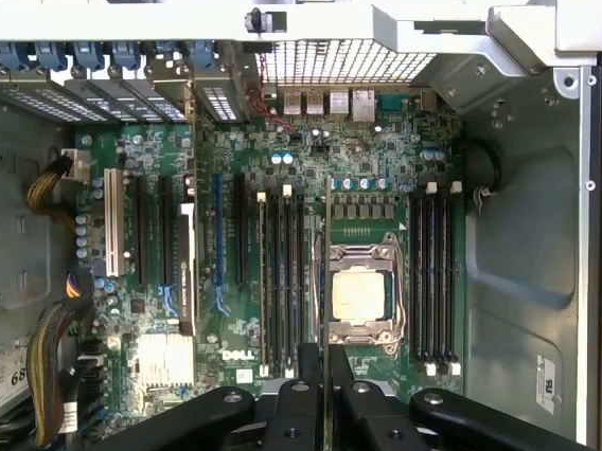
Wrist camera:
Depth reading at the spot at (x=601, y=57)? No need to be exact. I'd estimate 20 cm.
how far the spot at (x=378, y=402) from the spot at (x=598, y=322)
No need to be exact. The distance is about 16 cm.
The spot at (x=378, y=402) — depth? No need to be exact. Close to 10 cm.
